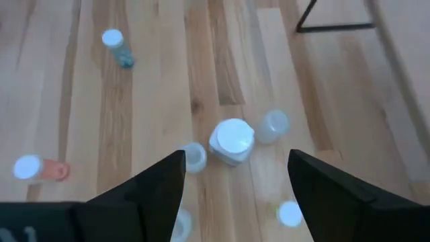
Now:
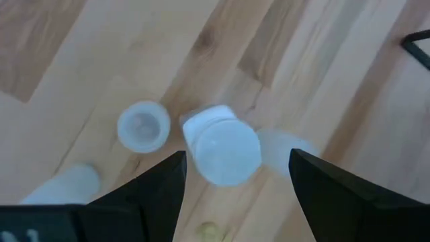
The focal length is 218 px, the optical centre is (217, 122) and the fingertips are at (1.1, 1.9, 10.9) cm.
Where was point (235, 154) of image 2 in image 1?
[240, 135]
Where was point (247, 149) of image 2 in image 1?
[244, 129]
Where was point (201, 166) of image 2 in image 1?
[230, 154]
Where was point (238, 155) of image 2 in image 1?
[242, 134]
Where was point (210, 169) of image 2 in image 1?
[235, 152]
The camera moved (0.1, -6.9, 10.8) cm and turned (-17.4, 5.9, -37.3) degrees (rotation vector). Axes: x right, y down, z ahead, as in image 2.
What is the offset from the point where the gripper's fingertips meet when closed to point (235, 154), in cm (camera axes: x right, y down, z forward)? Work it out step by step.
Match in image 1: (240, 135)
Lens distortion: small
With the camera's turn undone = (240, 135) rotated by (17.4, -5.9, 37.3) degrees = (228, 77)
Parallax in y = 77 - 154 = -77 px
Pixels from centre = 77 - 122 = -45 px
Depth = (focal length × move down - pixels from centre × move ahead) / parallax = (218 × (-6.9) - (-45) × 10.8) / (-77) = (-1504.2 - (-486)) / (-77) = -1018.2 / (-77) = 13.2 cm
Right of the camera = (x - centre x) × depth / focal length = (235 - 217) × 13.2 / 218 = 1.1 cm
Down from the camera = (y - centre y) × depth / focal length = (154 - 122) × 13.2 / 218 = 1.9 cm
From the fingertips = (right, down, depth) - fingertips = (1.1, 1.9, 13.2) - (1.1, 1.9, 10.9) = (0.0, 0.0, 2.3) cm
Is that point where the fingertips would close? no
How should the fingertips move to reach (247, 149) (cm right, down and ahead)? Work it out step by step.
Match in image 1: (244, 129)
Lens distortion: small
With the camera's turn undone = (244, 129) rotated by (17.4, -5.9, 37.3) degrees = (235, 75)
Parallax in y = 75 - 149 = -74 px
Pixels from centre = 75 - 122 = -47 px
Depth = (focal length × move down - pixels from centre × move ahead) / parallax = (218 × (-6.9) - (-47) × 10.8) / (-74) = (-1504.2 - (-507.6)) / (-74) = -996.6 / (-74) = 13.5 cm
Right of the camera = (x - centre x) × depth / focal length = (247 - 217) × 13.5 / 218 = 1.9 cm
Down from the camera = (y - centre y) × depth / focal length = (149 - 122) × 13.5 / 218 = 1.7 cm
From the fingertips = (right, down, depth) - fingertips = (1.9, 1.7, 13.5) - (1.1, 1.9, 10.9) = (0.8, -0.2, 2.6) cm
Is that point where the fingertips would close? no
